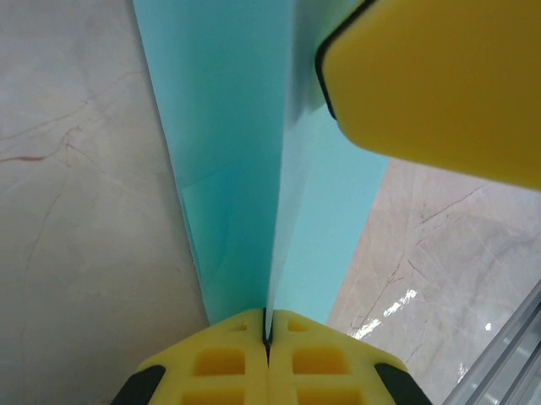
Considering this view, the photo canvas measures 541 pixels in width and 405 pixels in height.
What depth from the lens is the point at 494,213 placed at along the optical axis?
0.188 meters

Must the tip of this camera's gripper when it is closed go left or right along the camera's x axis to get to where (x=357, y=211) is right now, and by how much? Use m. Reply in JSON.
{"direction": "right", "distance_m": 0.031}

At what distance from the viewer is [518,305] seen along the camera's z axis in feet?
0.711

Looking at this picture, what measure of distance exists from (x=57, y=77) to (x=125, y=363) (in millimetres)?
63

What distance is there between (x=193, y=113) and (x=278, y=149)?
23mm

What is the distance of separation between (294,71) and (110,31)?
0.042 m

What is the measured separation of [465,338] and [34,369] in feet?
0.626

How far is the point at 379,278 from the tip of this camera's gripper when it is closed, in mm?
56

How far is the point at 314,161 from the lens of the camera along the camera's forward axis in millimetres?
100

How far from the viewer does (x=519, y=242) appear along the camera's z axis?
0.696ft

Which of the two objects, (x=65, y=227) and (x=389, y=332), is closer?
(x=65, y=227)

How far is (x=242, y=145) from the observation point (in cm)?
8.2

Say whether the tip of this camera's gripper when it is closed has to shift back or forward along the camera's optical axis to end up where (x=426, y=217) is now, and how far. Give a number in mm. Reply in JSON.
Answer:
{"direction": "forward", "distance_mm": 53}

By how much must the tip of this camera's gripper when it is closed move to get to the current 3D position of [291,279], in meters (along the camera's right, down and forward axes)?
(0.007, -0.011, 0.012)

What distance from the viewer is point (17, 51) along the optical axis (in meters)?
0.061

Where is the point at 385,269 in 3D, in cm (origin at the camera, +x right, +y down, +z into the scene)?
(4.7, 2.6, 13.0)

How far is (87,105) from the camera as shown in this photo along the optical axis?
0.068 m

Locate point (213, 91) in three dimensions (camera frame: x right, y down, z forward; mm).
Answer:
(-12, -26, 78)

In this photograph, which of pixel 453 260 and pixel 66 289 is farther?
pixel 453 260

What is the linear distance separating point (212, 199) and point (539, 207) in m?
0.253

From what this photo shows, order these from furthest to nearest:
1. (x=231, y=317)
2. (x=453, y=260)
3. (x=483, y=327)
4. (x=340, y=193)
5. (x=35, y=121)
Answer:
(x=483, y=327)
(x=453, y=260)
(x=340, y=193)
(x=231, y=317)
(x=35, y=121)

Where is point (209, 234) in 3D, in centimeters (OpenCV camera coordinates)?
(-1.4, 0.8, 8.4)

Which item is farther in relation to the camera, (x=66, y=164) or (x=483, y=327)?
(x=483, y=327)

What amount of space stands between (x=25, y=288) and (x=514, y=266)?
252 millimetres

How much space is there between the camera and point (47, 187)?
0.065m

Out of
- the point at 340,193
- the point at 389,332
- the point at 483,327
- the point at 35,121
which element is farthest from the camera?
the point at 483,327

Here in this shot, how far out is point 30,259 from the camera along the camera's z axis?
0.210 ft
